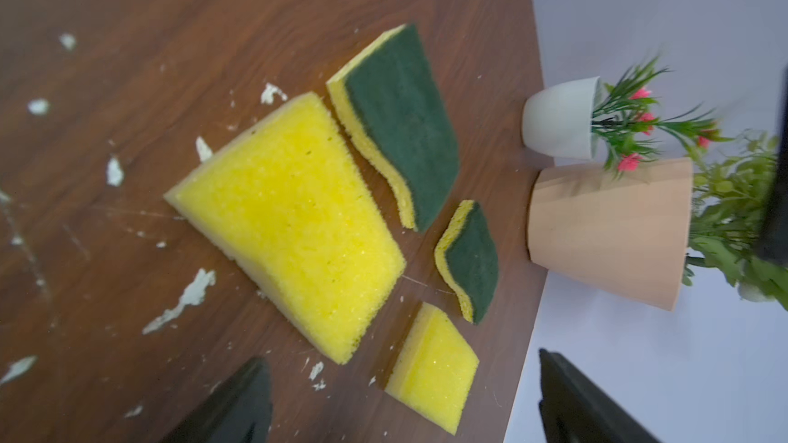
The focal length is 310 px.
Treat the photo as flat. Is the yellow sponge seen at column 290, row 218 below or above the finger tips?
above

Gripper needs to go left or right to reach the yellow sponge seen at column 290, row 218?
left

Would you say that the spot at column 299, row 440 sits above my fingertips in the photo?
no

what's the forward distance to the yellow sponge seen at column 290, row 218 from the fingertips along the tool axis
~61 millimeters

